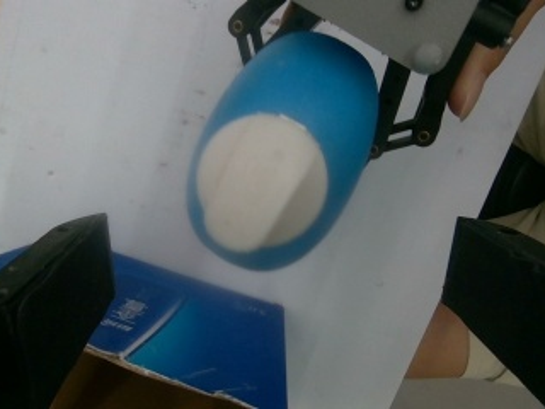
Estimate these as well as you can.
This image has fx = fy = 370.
the point at x=382, y=292 z distance from camera = 383 mm.
the box @ x=193, y=329 z distance from camera = 278 mm.
the point at x=74, y=353 z distance from camera = 75 mm.
the point at x=413, y=241 z distance from camera = 375 mm.
the point at x=183, y=67 z distance from camera = 348 mm.
the point at x=181, y=34 z distance from camera = 344 mm.
camera depth of the point at x=378, y=62 = 351 mm.
